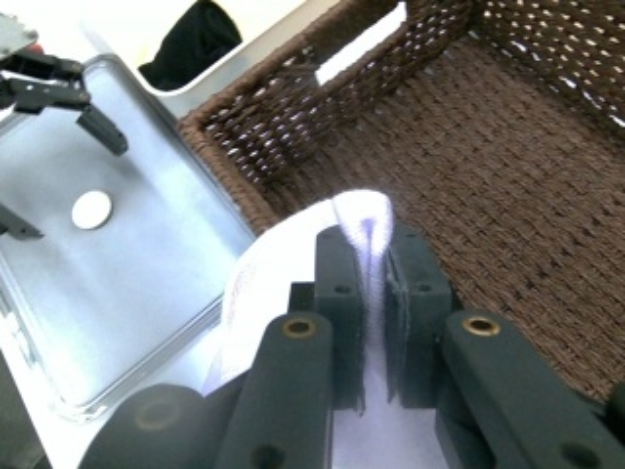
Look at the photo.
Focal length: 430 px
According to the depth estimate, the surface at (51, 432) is 0.32 meters from the camera.
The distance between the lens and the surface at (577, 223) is 0.30 meters.
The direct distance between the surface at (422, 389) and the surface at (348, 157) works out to 0.28 meters.
